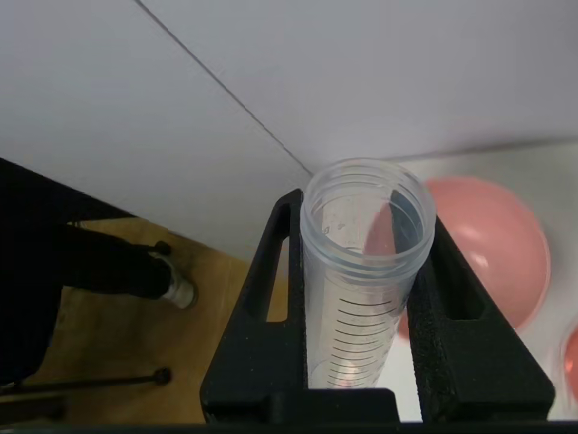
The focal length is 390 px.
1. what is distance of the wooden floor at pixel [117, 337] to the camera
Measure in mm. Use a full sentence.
Judging by eye, the wooden floor at pixel [117, 337] is 1655 mm from the camera.
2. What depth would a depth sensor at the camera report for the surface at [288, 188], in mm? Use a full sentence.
The depth of the surface at [288, 188] is 572 mm.
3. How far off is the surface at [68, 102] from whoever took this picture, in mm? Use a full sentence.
The photo places the surface at [68, 102] at a depth of 423 mm.
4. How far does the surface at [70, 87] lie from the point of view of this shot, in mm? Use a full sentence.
Measured from the camera, the surface at [70, 87] is 397 mm away.
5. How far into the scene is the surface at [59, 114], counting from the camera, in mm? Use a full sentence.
The surface at [59, 114] has a depth from the camera of 448 mm.
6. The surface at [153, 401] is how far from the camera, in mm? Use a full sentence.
The photo places the surface at [153, 401] at a depth of 1449 mm.
